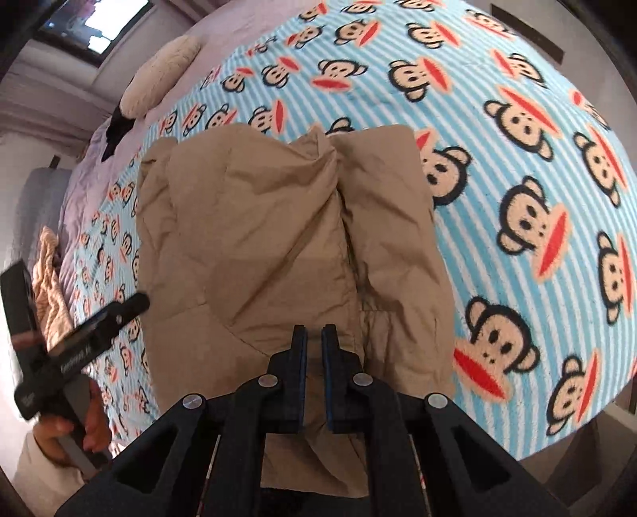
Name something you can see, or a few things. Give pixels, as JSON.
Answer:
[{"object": "blanket", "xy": [517, 158]}]

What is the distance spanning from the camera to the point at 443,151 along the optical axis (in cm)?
18.3

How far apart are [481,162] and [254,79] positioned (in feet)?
1.268

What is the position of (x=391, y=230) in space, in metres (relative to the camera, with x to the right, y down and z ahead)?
(0.049, -0.024, 0.142)

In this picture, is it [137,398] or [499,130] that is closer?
[499,130]

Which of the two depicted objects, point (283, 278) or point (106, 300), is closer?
point (283, 278)

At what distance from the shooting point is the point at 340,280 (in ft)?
0.478

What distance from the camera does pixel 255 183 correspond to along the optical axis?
0.151 meters

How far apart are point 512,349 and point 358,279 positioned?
5.72 inches

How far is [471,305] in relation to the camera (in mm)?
164

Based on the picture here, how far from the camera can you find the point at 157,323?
17.7 cm

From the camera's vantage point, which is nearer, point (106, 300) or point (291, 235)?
point (291, 235)

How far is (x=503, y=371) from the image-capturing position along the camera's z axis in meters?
0.140

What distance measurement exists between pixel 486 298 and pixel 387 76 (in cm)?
26.3

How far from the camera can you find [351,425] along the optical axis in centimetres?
6.3

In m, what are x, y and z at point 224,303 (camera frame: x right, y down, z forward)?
(-0.057, 0.021, 0.150)

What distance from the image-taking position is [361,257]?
0.483ft

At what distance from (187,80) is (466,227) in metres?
0.746
